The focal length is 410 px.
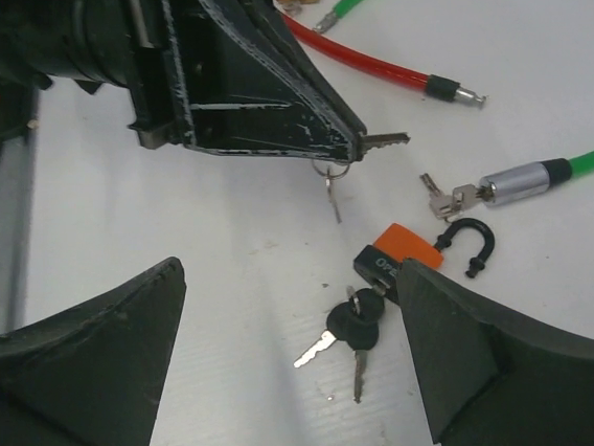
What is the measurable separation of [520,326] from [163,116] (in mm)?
175

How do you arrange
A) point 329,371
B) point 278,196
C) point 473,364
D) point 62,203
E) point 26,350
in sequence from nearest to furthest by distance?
1. point 26,350
2. point 473,364
3. point 329,371
4. point 278,196
5. point 62,203

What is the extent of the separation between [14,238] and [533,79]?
18.46 inches

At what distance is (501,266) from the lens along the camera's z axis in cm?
27.0

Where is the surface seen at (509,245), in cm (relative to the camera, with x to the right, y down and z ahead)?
(14.5, 1.5, 27.6)

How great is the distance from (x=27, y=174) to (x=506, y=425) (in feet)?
1.453

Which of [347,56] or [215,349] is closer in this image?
[215,349]

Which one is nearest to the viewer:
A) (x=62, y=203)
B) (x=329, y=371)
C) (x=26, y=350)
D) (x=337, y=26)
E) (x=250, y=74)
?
(x=26, y=350)

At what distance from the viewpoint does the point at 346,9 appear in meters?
0.412

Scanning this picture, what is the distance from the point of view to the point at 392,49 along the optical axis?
380mm

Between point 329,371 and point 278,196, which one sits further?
point 278,196

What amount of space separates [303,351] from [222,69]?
179mm

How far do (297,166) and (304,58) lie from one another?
0.155m

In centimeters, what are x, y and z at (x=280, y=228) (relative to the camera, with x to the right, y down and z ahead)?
(-1.3, 0.4, 31.3)

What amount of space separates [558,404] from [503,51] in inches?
14.68

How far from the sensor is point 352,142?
0.178 metres

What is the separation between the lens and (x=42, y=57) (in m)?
0.220

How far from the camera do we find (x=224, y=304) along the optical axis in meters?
0.292

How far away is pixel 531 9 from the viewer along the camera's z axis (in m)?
0.372

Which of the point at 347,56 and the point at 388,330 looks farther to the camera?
the point at 347,56

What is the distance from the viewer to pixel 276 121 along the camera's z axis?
190mm

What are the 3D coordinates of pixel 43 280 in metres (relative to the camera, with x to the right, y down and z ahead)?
(-0.207, 0.046, 0.329)

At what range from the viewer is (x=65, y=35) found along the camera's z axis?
0.203 meters
